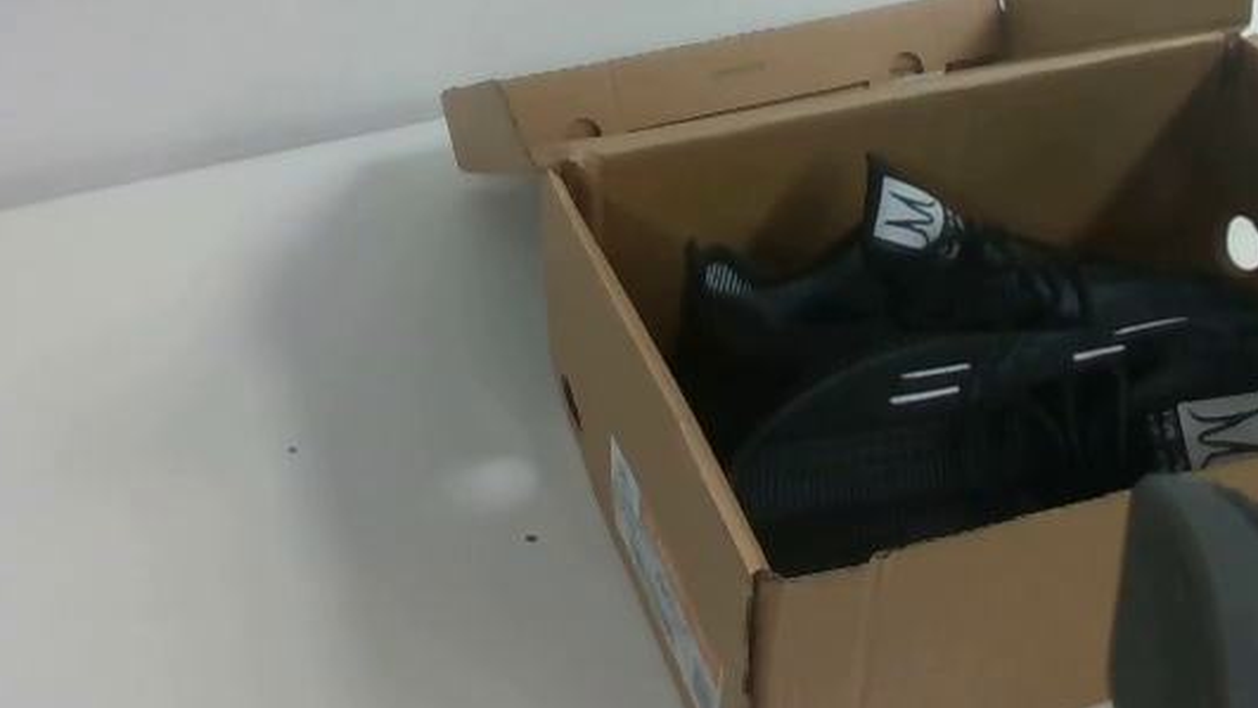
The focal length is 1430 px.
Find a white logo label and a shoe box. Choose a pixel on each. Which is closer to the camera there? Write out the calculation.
White logo label: at (1228, 427), depth ≈ 45.4 cm
Shoe box: at (1095, 112), depth ≈ 60.9 cm
Compare the depths: 45.4 < 60.9
Closer to the camera: white logo label
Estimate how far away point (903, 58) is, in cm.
77.4
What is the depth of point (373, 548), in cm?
54.7
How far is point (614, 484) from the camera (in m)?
0.522
